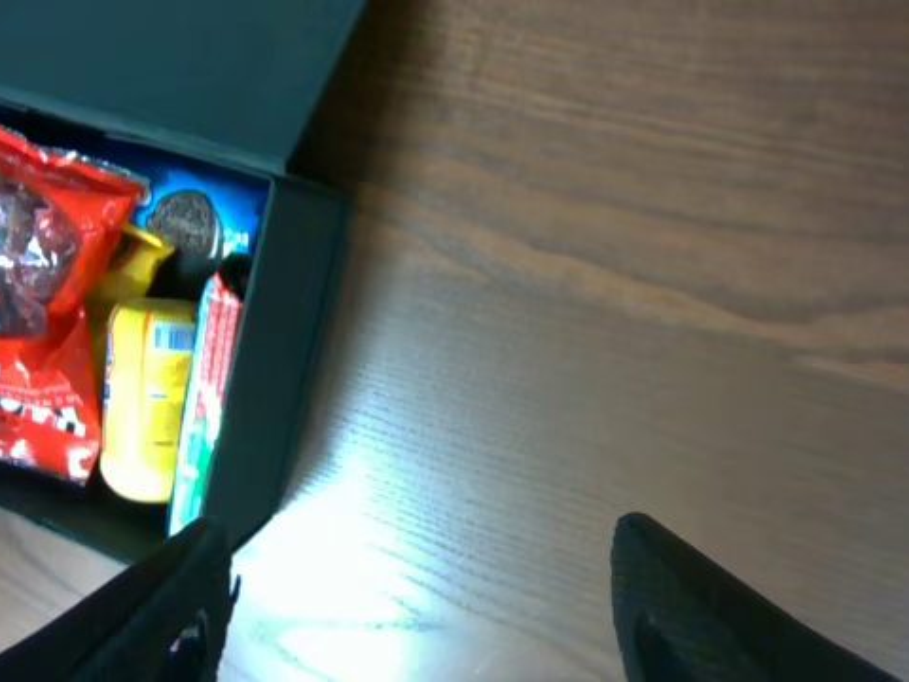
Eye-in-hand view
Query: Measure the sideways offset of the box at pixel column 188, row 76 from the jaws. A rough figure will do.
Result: My estimate is 9 cm left.
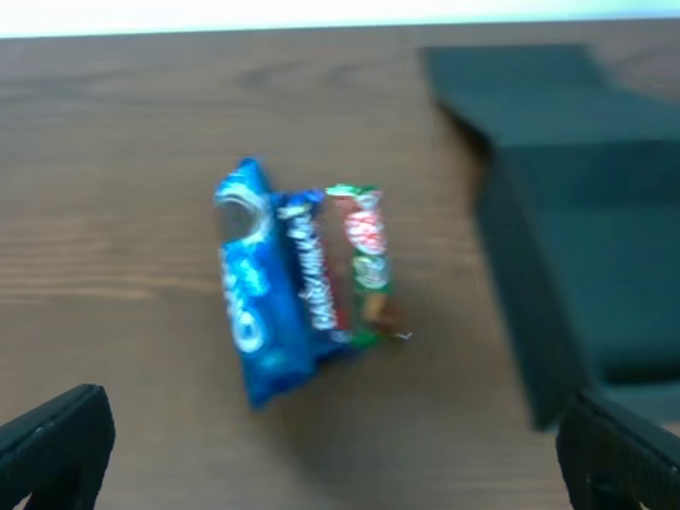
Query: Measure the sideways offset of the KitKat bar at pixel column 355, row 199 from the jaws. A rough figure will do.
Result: My estimate is 2 cm right.
